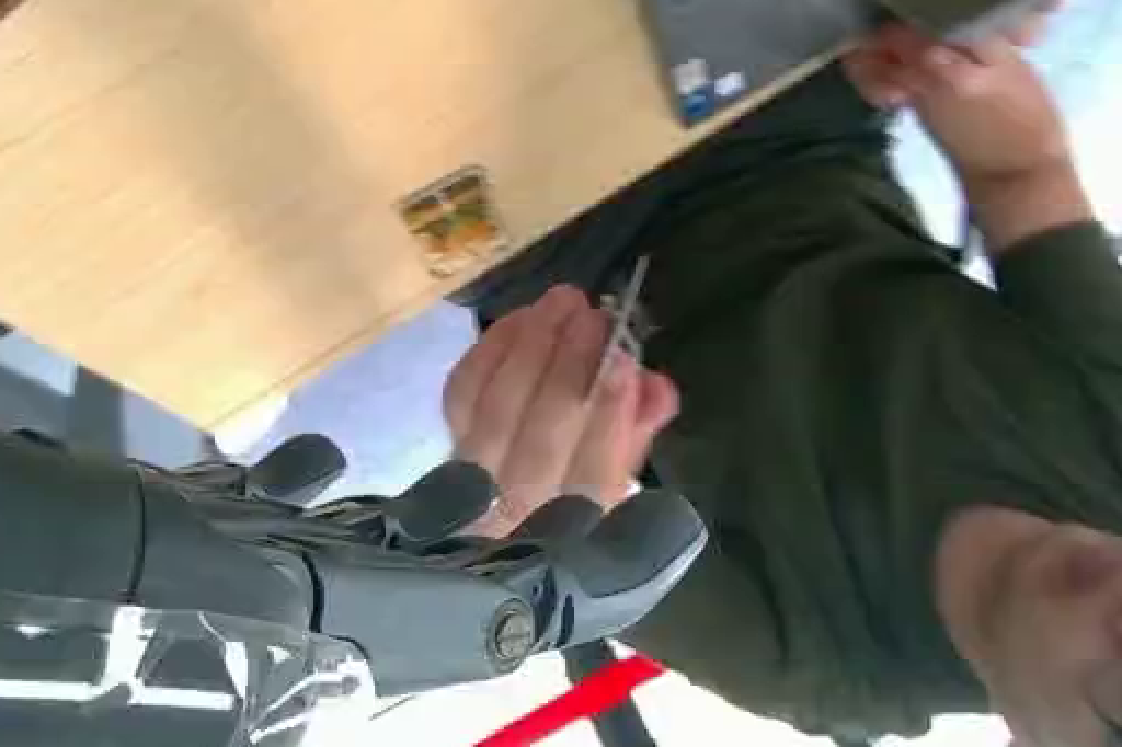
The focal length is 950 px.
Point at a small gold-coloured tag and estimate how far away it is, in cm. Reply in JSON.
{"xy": [448, 217], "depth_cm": 61.1}
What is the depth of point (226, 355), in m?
0.653
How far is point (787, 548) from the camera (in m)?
0.699
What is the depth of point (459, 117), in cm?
54.8
